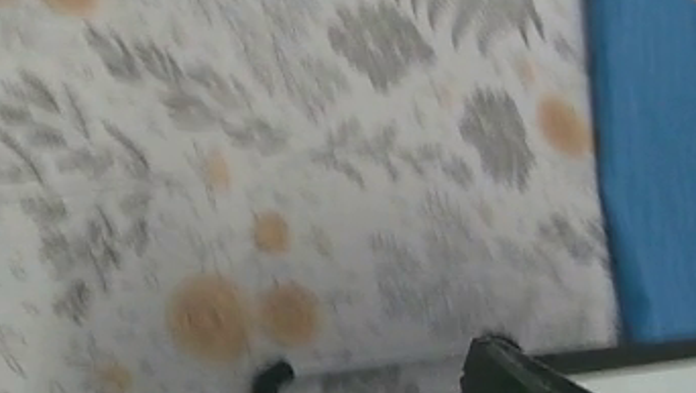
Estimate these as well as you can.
How far off is pixel (x=21, y=391) from whoever took this picture?
(1) 162 millimeters
(2) 317 millimeters
(3) 83 millimeters
(4) 43 millimeters

(2) 317 millimeters

Tell me the distance from the viewpoint to pixel (x=528, y=129).
(1) 547 millimeters
(2) 304 millimeters
(3) 984 millimeters
(4) 169 millimeters

(1) 547 millimeters

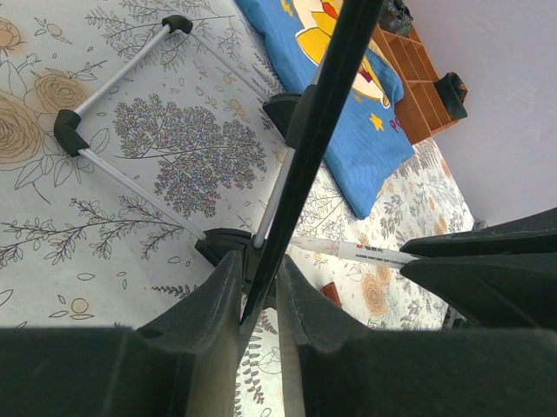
How far off is pixel (x=451, y=150) from whoever took this picture?
(1) 2180 millimeters
(2) 493 millimeters
(3) 809 millimeters
(4) 1328 millimeters

(3) 809 millimeters

Tell me the distance from the viewpoint to pixel (x=178, y=179).
(1) 379 millimeters
(2) 241 millimeters

(2) 241 millimeters

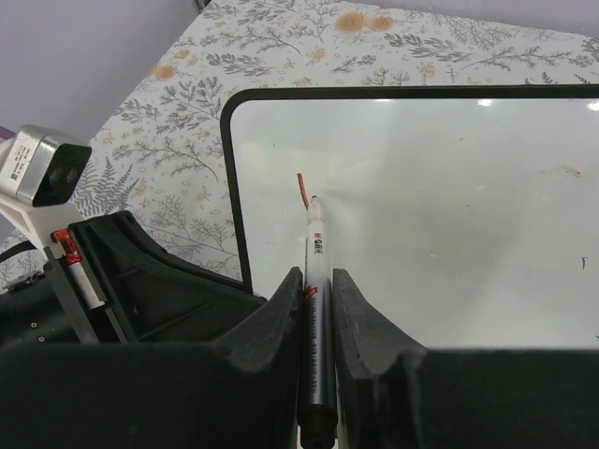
How far off is pixel (x=140, y=231) from whoever took this picture?
(1) 282 millimeters
(2) 151 millimeters
(3) 527 millimeters

(1) 282 millimeters

Tell me the distance from the viewpoint to pixel (x=589, y=397).
(1) 30 millimeters
(2) 66 millimeters

(1) 30 millimeters

